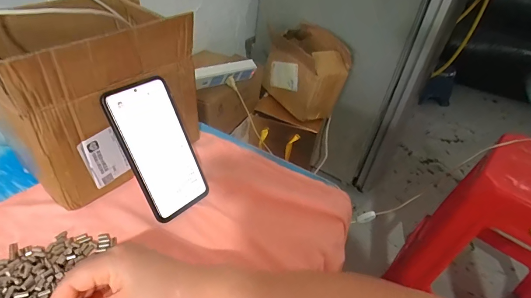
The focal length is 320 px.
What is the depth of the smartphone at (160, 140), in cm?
37.9
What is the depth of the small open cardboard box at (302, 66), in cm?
96.0
